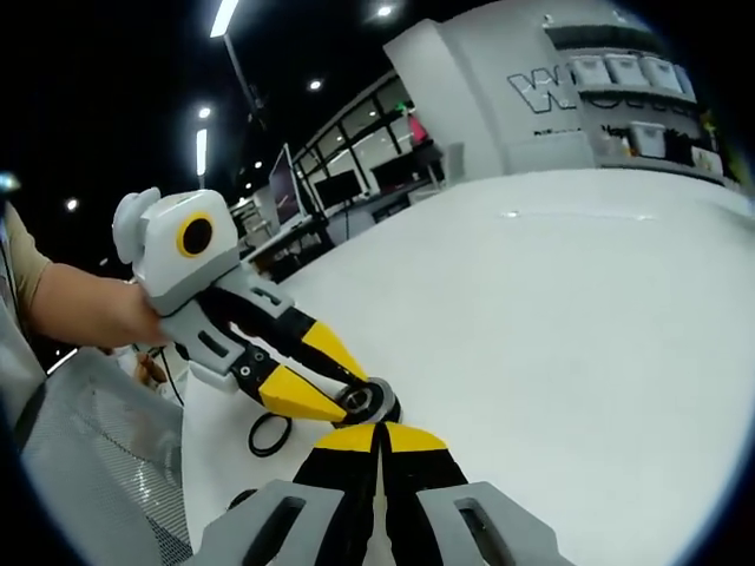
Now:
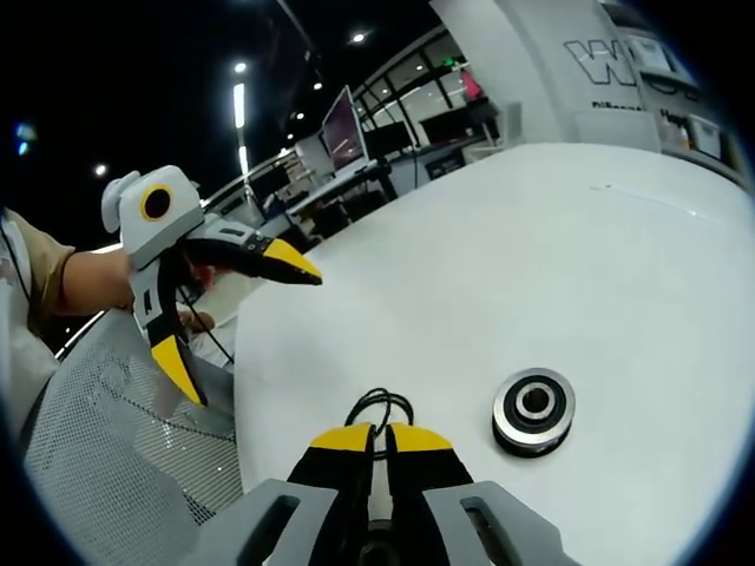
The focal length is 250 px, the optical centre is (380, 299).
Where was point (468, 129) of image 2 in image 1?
[415, 173]
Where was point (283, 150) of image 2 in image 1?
[242, 199]
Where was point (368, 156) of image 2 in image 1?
[305, 211]
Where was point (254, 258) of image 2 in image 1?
moved
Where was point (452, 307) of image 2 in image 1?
[340, 338]
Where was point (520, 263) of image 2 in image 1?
[404, 297]
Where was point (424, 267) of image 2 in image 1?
[330, 309]
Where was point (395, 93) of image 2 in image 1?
[348, 141]
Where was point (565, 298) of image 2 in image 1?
[432, 320]
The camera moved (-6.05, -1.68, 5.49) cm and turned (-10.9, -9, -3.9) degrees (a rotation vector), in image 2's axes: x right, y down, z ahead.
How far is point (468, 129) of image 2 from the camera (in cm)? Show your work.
Match in image 1: (415, 173)
Lens distortion: too large to triangulate
Depth ≈ 189.6 cm
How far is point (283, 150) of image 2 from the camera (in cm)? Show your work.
Match in image 1: (242, 199)
Lens distortion: too large to triangulate
Depth ≈ 346.5 cm
